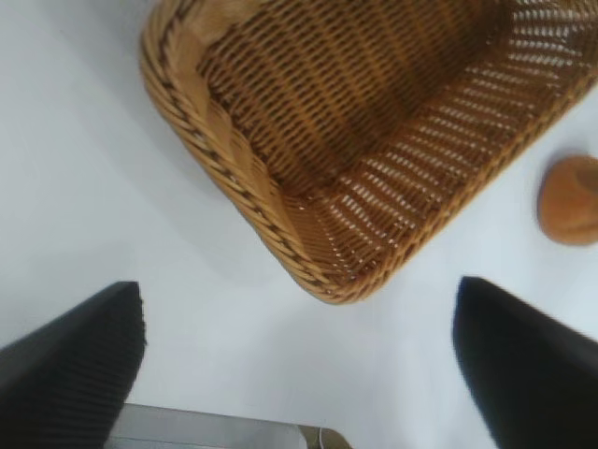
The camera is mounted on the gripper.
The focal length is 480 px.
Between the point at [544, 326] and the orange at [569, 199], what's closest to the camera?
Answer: point at [544, 326]
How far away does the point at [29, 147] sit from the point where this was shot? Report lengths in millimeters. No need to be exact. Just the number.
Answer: 276
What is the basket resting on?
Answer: The basket is resting on a pale, whitish surface.
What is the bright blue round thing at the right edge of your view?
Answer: The round thing at the right edge is orange-brown, not bright blue, and I can't tell for sure what it is.
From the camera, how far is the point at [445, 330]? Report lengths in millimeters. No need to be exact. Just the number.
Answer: 503
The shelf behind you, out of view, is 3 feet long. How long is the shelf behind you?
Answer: The shelf behind me is 3 feet long.
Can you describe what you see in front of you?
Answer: I see an empty brown woven basket on a pale surface, with a rounded orange-brown object partly in view at the right edge. Along the bottom there is part of a silvery-grey object with a small tan thing by its end. The dark, blurry tips of my gripper show in the lower corners.
